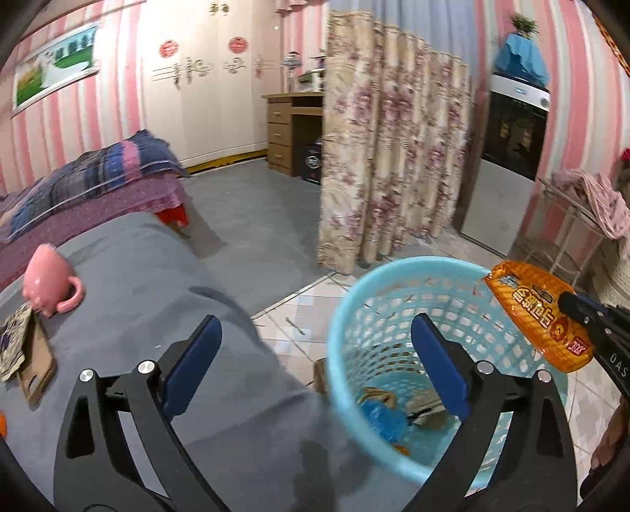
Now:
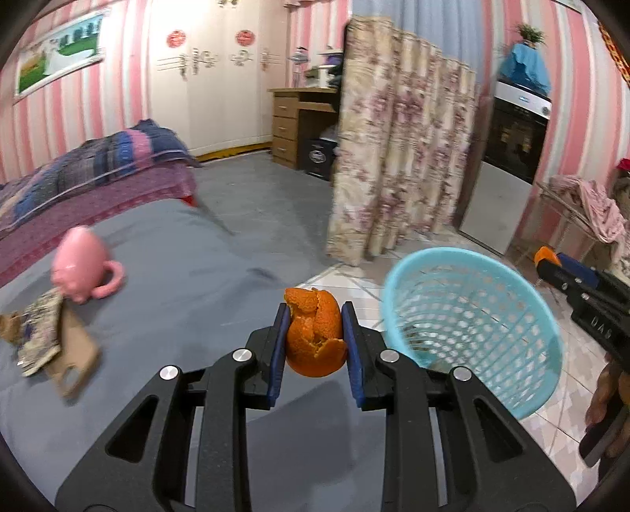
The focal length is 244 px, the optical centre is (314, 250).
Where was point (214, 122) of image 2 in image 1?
[210, 131]
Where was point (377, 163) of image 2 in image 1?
[364, 165]
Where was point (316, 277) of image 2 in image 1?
[307, 287]
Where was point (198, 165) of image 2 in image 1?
[188, 175]
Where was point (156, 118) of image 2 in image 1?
[152, 128]
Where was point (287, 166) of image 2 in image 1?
[284, 172]
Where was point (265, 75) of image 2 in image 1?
[260, 81]
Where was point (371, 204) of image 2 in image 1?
[360, 209]
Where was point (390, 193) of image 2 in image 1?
[381, 196]
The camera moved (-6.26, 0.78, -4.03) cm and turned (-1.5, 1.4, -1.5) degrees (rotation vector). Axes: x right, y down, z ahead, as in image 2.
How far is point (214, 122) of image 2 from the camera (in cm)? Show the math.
In image 1: (210, 131)
Lens distortion: too large to triangulate
Estimated depth: about 213.9 cm
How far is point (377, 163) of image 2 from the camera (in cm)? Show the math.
In image 1: (364, 165)
Lens distortion: too large to triangulate
Estimated depth: about 73.7 cm
